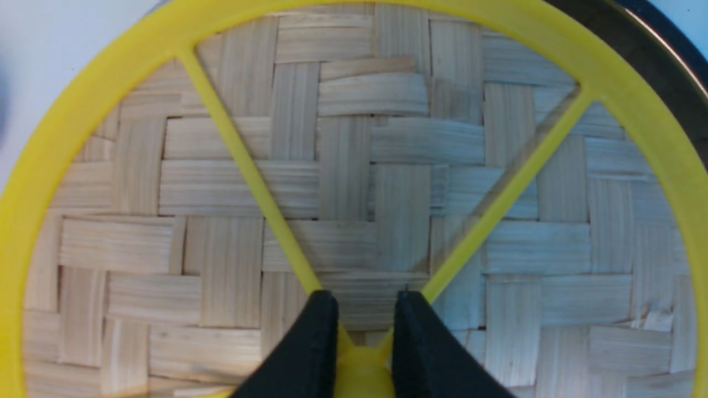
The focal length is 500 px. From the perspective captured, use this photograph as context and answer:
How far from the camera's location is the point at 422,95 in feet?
0.399

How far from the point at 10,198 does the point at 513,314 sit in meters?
0.125

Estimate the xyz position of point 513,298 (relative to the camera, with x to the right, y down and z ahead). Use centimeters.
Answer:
(3.8, 2.2, 12.0)

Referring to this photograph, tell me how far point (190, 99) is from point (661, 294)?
0.129 metres

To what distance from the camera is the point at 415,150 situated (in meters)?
0.120

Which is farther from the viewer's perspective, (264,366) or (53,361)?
(53,361)

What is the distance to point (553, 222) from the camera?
12.3 cm

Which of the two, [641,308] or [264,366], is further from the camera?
[641,308]

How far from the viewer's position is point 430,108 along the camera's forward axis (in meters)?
0.121

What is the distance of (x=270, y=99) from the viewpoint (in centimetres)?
12.4

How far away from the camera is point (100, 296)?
0.394 feet

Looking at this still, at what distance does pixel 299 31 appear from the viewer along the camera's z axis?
125 millimetres

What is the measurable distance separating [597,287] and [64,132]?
0.138 metres

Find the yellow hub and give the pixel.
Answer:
(362, 367)

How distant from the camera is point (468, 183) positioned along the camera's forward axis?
0.121 meters

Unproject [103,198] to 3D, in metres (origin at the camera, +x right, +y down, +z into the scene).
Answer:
(-0.062, -0.002, 0.124)

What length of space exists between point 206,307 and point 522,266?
2.97 inches
